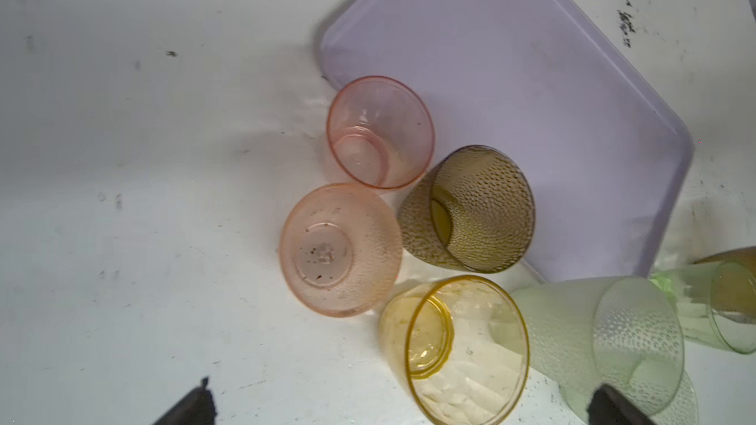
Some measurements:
Would light from a torch held at the shorter frosted tumbler at [604, 330] have to travel left or right across the picture to reach the dimpled translucent brown tumbler at [468, 207]?
left
If the shorter frosted tumbler at [604, 330] is nudged a bit to the right in the camera view, does the horizontal gap between it and the dimpled translucent brown tumbler at [468, 207] shrink?
no
